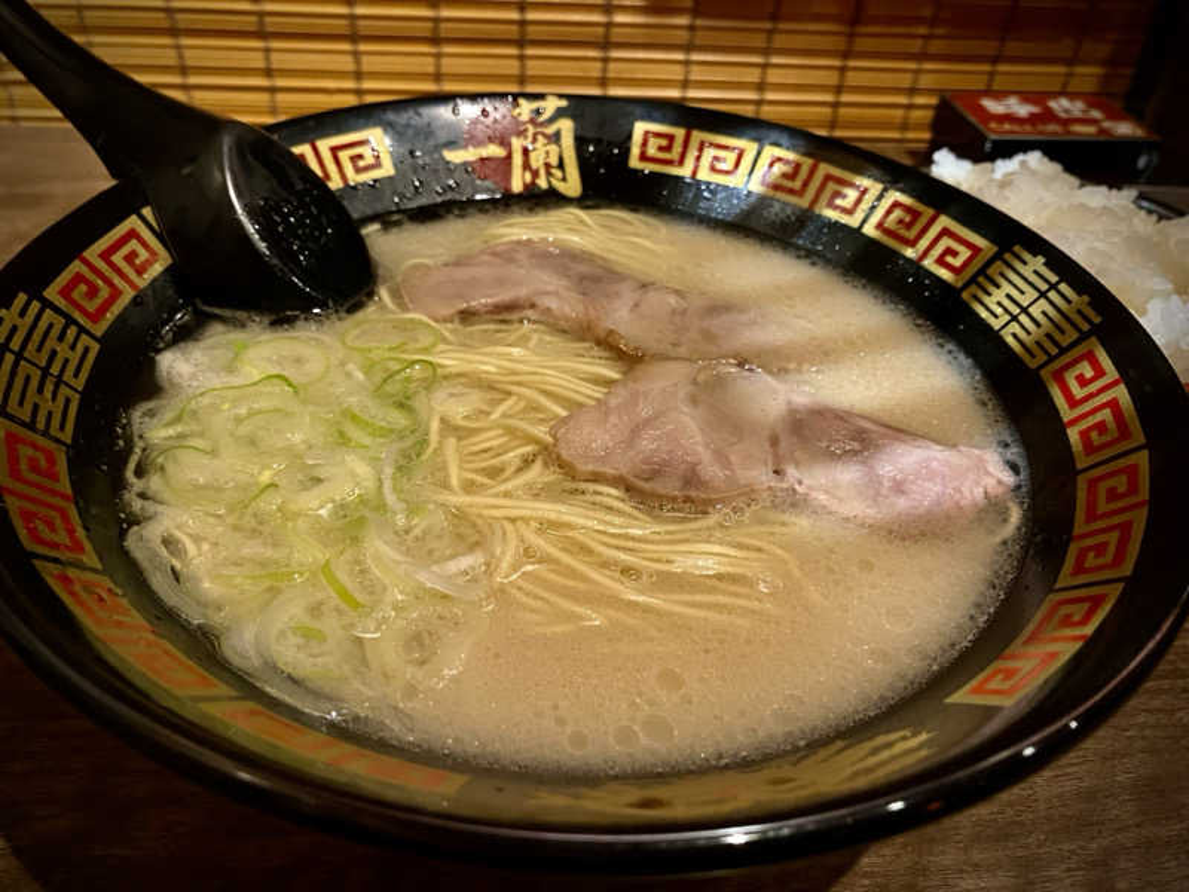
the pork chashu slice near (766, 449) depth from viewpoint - 22.9cm.
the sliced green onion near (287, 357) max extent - 1.7cm.
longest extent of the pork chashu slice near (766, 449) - 8.1cm.
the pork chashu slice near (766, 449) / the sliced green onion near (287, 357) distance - 9.1cm.
